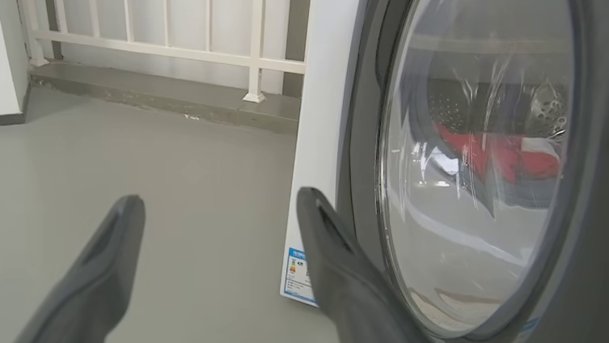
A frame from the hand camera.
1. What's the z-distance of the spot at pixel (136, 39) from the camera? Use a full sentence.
From the lens, the spot at pixel (136, 39) is about 123.1 cm away.
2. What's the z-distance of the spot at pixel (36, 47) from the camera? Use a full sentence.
The distance from the camera to the spot at pixel (36, 47) is 129.2 cm.
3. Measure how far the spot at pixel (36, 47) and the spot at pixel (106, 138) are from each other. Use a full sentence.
Measured point to point, the spot at pixel (36, 47) and the spot at pixel (106, 138) are 58.7 cm apart.
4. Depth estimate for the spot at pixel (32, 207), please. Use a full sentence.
The z-distance from the camera to the spot at pixel (32, 207) is 78.2 cm.
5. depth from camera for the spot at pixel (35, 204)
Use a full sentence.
The depth of the spot at pixel (35, 204) is 79.3 cm.
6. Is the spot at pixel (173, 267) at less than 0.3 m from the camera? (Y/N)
N
